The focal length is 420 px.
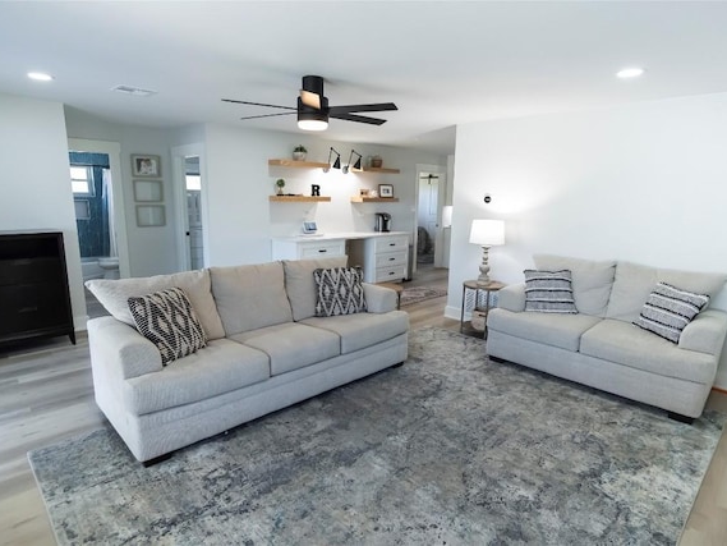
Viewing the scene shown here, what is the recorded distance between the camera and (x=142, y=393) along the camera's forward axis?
2.23 m

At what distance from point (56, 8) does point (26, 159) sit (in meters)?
2.72

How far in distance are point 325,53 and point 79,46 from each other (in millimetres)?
1441

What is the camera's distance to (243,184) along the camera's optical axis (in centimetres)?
560

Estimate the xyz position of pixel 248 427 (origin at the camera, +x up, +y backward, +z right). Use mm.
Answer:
(-993, -2730, -739)

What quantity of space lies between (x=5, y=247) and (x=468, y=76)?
14.2ft

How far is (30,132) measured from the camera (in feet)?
13.3

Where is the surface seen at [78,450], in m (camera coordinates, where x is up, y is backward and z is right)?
(-1.03, -2.46, -1.65)

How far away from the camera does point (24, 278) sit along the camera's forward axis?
3870mm

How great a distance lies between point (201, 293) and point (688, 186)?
395 cm

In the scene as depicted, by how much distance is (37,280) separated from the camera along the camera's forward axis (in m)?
3.94

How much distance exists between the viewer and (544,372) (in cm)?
362

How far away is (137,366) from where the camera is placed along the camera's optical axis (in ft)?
7.63

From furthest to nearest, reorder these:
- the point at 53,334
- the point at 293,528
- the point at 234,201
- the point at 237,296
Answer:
1. the point at 234,201
2. the point at 53,334
3. the point at 237,296
4. the point at 293,528

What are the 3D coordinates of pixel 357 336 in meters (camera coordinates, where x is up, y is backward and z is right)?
(-0.49, -3.26, -0.05)

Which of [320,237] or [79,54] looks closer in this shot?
[79,54]

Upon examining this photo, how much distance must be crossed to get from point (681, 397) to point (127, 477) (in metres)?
3.43

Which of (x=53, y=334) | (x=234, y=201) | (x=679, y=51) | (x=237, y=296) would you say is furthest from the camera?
(x=234, y=201)

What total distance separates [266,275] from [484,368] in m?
2.05

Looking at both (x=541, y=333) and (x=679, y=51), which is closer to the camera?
(x=679, y=51)

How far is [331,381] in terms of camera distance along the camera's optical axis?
10.4 feet

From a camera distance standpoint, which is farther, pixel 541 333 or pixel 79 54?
pixel 541 333

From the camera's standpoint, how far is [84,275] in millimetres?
6897
